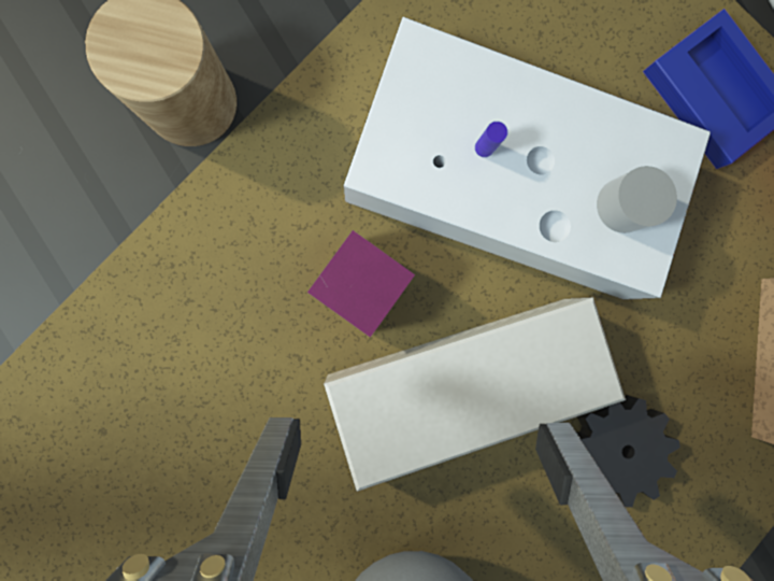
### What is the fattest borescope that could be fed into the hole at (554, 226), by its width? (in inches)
0.6

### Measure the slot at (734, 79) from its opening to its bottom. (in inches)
0.3

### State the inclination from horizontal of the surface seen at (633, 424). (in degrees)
0

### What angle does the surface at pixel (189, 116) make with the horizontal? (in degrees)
90

